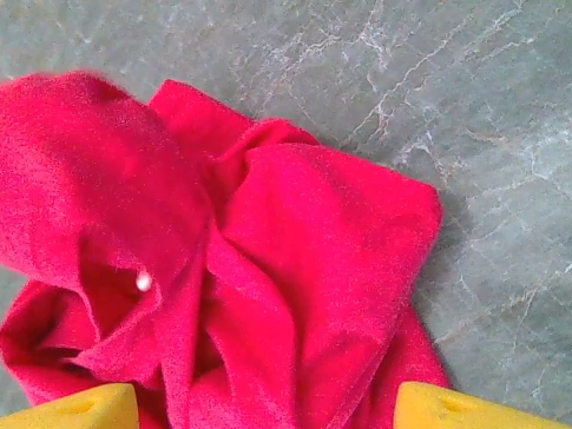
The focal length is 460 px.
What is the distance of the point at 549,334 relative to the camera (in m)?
0.207

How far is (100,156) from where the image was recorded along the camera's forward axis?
0.179 metres

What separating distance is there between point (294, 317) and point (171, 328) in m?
0.067

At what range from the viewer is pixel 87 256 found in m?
0.191

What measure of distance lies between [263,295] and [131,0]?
0.301 meters

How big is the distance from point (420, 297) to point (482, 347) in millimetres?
37

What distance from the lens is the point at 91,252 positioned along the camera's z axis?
0.189 metres

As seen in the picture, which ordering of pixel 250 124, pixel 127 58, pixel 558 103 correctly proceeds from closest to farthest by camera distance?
pixel 558 103, pixel 250 124, pixel 127 58

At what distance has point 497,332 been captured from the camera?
218 mm

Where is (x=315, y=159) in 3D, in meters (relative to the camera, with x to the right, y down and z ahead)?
(0.014, -0.026, 0.219)

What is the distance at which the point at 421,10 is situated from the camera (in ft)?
0.817

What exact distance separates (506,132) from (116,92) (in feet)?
0.588

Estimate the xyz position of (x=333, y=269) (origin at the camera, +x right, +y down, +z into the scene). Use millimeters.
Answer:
(21, 25, 210)

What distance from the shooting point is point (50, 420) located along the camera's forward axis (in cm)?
7.1

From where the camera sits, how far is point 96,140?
0.179m

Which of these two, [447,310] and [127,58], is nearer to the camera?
[447,310]

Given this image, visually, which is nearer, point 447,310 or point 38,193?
point 38,193

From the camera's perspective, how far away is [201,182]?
8.77 inches

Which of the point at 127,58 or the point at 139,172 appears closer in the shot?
the point at 139,172

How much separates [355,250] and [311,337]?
4.4cm

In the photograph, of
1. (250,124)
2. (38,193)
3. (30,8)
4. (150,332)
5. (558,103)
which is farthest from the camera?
(30,8)

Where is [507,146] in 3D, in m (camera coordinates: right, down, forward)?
(0.104, -0.032, 0.222)

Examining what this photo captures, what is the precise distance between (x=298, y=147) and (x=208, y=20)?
0.168 meters
